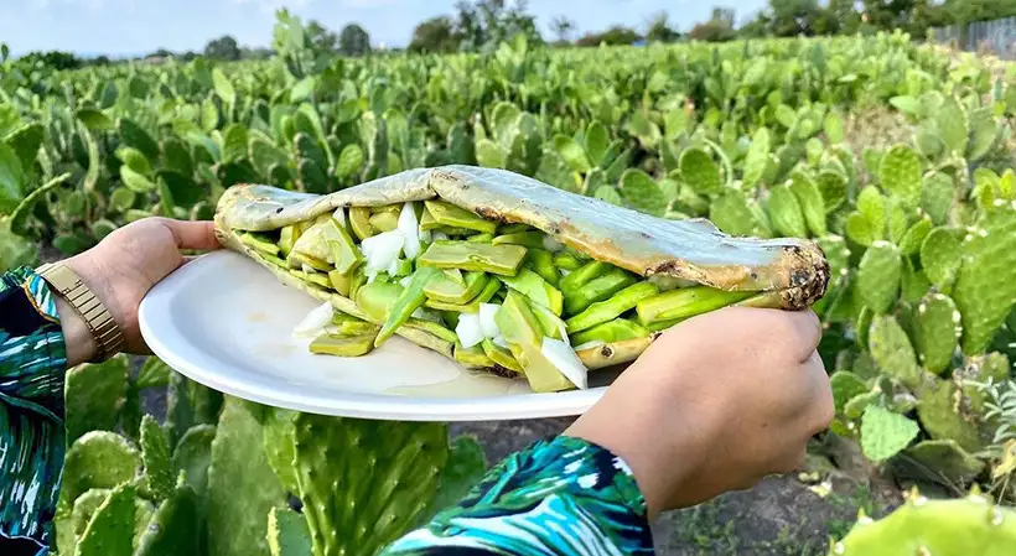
The camera sees the gold wristwatch at a depth of 639 mm.
The distance from the camera to the grilled cactus paddle is 575 mm.
The longest visible dimension of the grilled cactus paddle is 279 mm.
